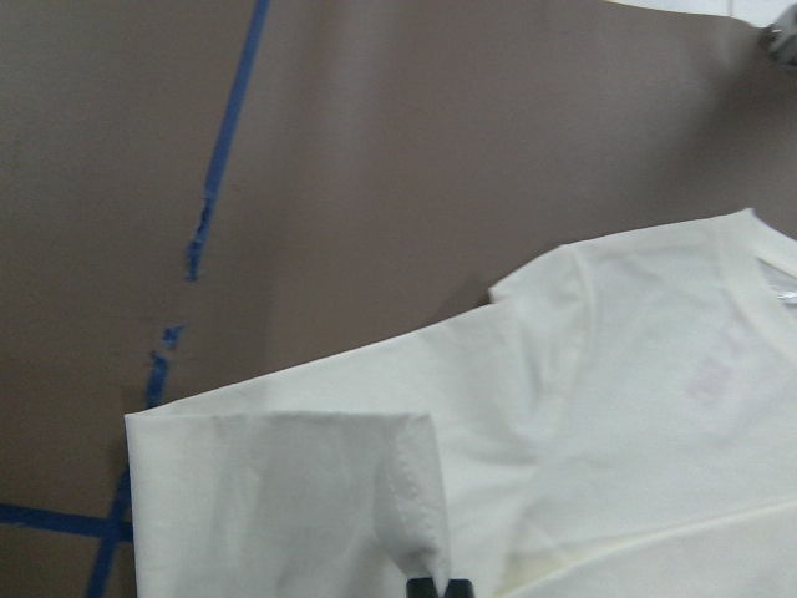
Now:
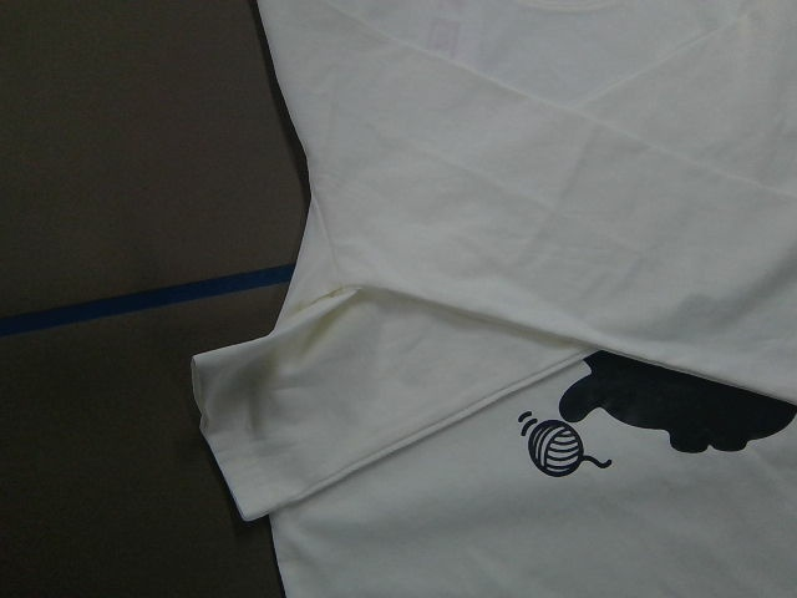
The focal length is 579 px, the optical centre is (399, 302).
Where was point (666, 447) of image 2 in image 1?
out of view
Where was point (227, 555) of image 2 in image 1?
out of view
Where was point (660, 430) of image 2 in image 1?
out of view
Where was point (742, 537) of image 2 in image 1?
out of view
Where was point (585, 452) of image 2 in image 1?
out of view
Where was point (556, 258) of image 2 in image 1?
out of view
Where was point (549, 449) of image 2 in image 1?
out of view
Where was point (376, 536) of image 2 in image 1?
out of view
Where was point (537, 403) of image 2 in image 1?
out of view
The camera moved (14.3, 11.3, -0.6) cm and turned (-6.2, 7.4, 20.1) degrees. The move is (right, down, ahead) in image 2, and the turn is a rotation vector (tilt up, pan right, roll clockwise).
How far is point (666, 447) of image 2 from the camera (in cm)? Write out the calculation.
In image 1: out of view, so can't triangulate
Depth by eye ≈ 33.3 cm
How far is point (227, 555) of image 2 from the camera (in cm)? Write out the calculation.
In image 1: out of view, so can't triangulate
Depth by eye ≈ 30.0 cm
